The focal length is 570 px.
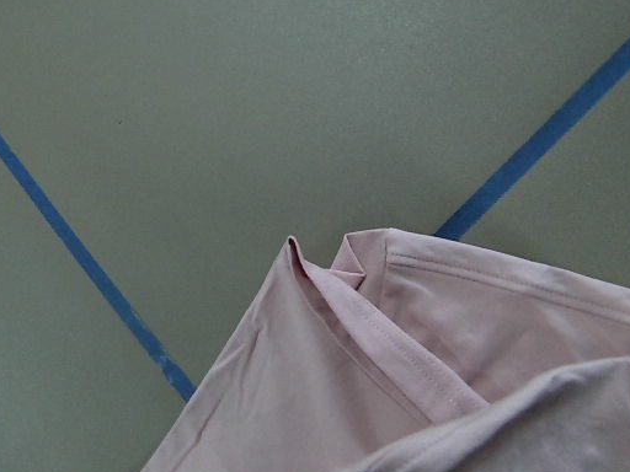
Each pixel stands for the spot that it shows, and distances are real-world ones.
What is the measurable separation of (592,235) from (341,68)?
144mm

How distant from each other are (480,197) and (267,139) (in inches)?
4.51

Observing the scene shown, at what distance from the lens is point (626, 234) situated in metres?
0.249

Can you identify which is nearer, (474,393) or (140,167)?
(474,393)

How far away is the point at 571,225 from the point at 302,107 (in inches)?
5.62

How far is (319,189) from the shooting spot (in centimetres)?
29.5

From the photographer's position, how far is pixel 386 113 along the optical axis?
0.285 meters

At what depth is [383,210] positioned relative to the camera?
28.3 cm

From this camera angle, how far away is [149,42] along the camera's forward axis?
0.336 metres

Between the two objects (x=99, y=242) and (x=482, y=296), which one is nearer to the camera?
(x=482, y=296)

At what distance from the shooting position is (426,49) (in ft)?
0.923

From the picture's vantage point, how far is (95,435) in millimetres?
328

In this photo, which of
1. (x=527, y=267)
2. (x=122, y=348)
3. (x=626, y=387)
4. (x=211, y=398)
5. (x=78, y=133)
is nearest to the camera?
(x=626, y=387)

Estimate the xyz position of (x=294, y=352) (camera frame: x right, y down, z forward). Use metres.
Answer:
(-0.010, 0.059, 0.293)

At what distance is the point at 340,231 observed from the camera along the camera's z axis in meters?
0.290

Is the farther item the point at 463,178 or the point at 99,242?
the point at 99,242

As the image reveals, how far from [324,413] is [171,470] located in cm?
9.4

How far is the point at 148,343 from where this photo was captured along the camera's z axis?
0.321 m

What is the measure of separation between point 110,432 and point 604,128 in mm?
301

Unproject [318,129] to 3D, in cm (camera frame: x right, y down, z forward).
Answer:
(0.2, -5.6, 29.7)

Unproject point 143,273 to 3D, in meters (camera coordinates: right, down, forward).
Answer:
(-0.099, 0.022, 0.326)

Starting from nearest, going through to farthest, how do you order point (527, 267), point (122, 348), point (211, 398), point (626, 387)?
point (626, 387), point (527, 267), point (211, 398), point (122, 348)

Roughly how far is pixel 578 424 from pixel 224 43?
0.256m
